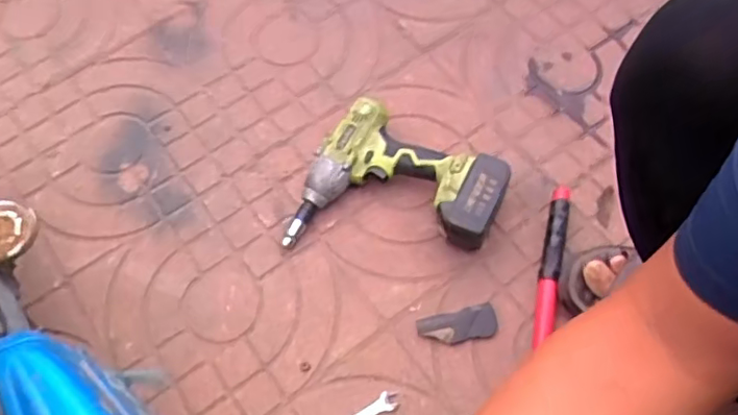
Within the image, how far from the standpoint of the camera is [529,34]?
1.02 m

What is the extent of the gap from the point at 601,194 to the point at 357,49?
0.43 metres

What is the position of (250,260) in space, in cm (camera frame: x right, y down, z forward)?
(-15.6, 6.9, 83.2)

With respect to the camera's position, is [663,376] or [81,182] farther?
[81,182]

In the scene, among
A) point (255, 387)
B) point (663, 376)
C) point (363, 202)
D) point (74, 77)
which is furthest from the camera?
point (74, 77)

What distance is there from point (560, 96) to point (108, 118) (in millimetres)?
676

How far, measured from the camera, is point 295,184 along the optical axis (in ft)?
2.90

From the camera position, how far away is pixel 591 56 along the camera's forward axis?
99.7 cm

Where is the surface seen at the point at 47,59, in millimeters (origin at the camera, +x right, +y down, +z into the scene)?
(-503, -230, 987)

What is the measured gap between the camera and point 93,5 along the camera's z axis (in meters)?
1.04

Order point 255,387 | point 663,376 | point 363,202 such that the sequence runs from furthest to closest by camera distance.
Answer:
point 363,202, point 255,387, point 663,376

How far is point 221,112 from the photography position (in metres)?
0.94

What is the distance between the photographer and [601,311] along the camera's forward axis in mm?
405

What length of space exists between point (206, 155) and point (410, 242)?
0.32m

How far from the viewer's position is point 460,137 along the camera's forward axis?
0.95 metres

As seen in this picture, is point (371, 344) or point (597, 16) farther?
point (597, 16)

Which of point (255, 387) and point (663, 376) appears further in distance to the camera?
point (255, 387)

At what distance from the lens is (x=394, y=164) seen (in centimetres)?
84.9

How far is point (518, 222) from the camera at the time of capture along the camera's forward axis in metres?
0.86

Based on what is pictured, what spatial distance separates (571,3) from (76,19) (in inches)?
32.23

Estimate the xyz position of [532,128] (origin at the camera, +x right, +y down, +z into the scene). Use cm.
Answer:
(24.0, -11.6, 93.1)

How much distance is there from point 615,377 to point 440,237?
0.47 meters

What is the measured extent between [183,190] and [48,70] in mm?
321
